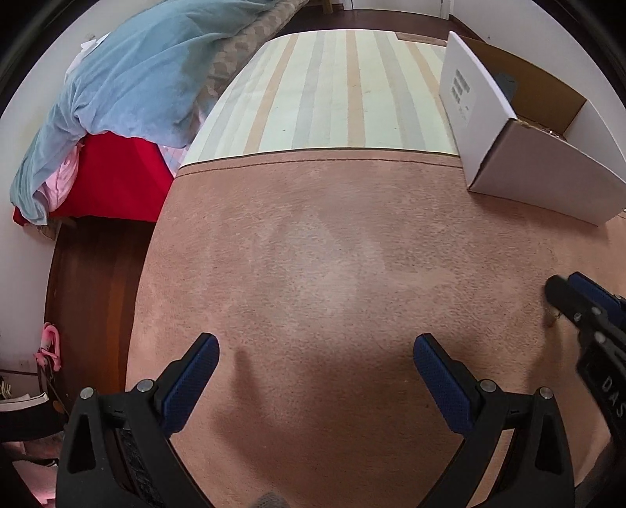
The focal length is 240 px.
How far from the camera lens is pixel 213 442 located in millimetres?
117

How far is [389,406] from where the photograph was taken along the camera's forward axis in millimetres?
110

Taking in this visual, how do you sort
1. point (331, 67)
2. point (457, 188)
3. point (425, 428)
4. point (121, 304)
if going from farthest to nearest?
point (121, 304) > point (331, 67) > point (457, 188) > point (425, 428)

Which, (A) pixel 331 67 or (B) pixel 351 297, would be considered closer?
(B) pixel 351 297

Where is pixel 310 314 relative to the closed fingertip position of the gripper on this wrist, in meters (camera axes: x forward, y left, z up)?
(0.000, 0.002, 0.008)

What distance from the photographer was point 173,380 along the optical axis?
7.0 centimetres

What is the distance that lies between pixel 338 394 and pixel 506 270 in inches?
5.00

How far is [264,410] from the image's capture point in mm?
120

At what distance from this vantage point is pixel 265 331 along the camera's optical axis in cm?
13.2

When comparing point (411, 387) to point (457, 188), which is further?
point (457, 188)

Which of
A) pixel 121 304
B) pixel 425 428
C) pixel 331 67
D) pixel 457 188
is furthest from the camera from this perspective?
pixel 121 304

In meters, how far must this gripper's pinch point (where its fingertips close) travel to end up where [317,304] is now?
0.013

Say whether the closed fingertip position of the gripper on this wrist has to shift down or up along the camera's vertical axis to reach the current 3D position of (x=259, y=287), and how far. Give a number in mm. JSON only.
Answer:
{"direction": "up", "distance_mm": 22}

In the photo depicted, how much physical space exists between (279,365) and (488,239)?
0.149 m

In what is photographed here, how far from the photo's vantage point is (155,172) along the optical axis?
0.306m

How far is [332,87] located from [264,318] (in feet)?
0.680

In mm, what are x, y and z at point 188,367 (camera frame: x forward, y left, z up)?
(80, 50, -41)

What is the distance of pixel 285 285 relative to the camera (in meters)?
0.138

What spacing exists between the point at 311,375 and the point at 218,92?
1.327 feet

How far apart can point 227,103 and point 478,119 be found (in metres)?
0.231

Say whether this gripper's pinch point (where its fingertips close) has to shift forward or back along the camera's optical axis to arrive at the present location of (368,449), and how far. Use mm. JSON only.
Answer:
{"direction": "back", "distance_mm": 26}

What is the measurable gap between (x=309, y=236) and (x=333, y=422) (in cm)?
11.0

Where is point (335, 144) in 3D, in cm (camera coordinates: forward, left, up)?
(15.9, -1.5, 8.8)

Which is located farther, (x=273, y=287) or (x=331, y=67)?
(x=331, y=67)

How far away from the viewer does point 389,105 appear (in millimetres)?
163

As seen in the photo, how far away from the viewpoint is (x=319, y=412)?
115mm

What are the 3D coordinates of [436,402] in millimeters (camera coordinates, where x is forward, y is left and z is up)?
(79, -51, -58)
